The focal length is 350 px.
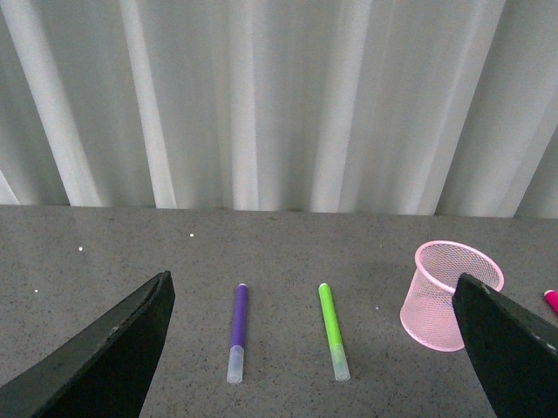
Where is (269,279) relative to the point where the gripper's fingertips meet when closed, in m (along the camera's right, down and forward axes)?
(-0.022, 0.071, 0.387)

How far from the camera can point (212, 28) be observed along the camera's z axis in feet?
1.674

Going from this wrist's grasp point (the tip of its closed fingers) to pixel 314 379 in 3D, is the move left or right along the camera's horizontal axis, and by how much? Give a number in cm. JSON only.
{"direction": "right", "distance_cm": 2.8}

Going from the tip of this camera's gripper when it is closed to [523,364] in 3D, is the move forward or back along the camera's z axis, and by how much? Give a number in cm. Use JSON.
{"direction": "back", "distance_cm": 2.7}

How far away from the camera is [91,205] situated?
0.638m

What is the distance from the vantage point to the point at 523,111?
54.9cm

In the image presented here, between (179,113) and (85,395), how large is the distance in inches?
21.35

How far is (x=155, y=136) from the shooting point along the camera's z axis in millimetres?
554

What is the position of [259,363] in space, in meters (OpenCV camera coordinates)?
(-0.021, 0.162, 0.375)

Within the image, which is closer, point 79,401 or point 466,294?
point 79,401

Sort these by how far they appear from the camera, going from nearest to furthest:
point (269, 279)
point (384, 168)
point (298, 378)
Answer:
point (298, 378), point (269, 279), point (384, 168)

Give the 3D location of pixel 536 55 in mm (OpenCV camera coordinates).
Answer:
(380, -235, 509)

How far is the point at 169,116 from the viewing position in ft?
1.784

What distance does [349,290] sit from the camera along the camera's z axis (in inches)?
18.78

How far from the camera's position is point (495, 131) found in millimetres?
588

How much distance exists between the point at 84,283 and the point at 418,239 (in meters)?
0.521

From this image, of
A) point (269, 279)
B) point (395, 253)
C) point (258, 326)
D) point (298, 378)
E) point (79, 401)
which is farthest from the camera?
point (395, 253)

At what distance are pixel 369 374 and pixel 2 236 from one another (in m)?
0.585

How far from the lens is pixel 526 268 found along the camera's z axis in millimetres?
538

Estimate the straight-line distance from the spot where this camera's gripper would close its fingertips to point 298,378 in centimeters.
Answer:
30.1

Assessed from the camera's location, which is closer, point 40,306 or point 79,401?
point 79,401

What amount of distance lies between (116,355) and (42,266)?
20.68 inches

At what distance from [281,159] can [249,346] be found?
1.059 ft

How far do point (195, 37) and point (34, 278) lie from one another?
16.25 inches

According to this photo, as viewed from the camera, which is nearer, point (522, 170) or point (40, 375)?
point (40, 375)

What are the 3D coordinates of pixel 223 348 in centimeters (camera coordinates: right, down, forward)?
(-6.2, 15.1, 38.9)

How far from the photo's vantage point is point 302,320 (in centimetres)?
43.0
